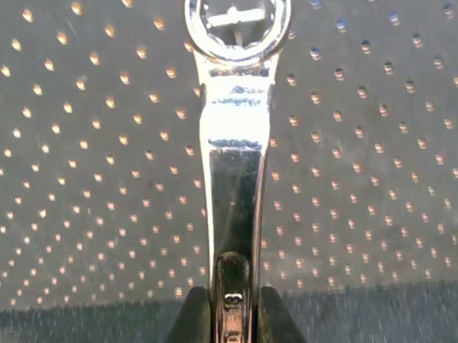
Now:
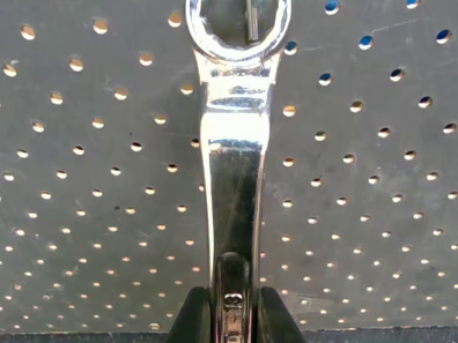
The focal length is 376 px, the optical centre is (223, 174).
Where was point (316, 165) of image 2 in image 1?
[293, 141]
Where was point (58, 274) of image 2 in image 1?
[102, 246]
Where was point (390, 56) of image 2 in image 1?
[332, 60]
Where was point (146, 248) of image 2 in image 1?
[171, 218]
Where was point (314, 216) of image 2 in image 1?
[296, 183]
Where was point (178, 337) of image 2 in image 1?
on the gripper
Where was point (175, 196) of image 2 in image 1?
[192, 172]
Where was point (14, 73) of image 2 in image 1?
[83, 86]
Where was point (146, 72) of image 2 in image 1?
[170, 80]
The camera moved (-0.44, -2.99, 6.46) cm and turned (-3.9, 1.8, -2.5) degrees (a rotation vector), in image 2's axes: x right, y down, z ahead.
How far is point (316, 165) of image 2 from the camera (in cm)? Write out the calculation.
Same point in image 1: (293, 141)
Lens distortion: small
Without the rotation = (293, 141) rotated by (3.9, -1.8, 2.5) degrees = (283, 118)
Shift in y = 118 - 165 = -47 px
Pixels from centre = 118 - 174 = -56 px
Depth = (focal length · move down - pixels from centre · move ahead) / shift = (376 · (-2.99) - (-56) · 6.46) / (-47) = (-1124.24 - (-361.76)) / (-47) = -762.48 / (-47) = 16.2 cm
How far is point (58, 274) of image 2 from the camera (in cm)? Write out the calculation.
Same point in image 1: (102, 246)
Lens distortion: small
Without the rotation = (102, 246) rotated by (3.9, -1.8, 2.5) degrees = (88, 215)
Shift in y = 215 - 274 = -59 px
Pixels from centre = 215 - 174 = 41 px
Depth = (focal length · move down - pixels from centre · move ahead) / shift = (376 · (-2.99) - 41 · 6.46) / (-59) = (-1124.24 - 264.86) / (-59) = -1389.1 / (-59) = 23.5 cm
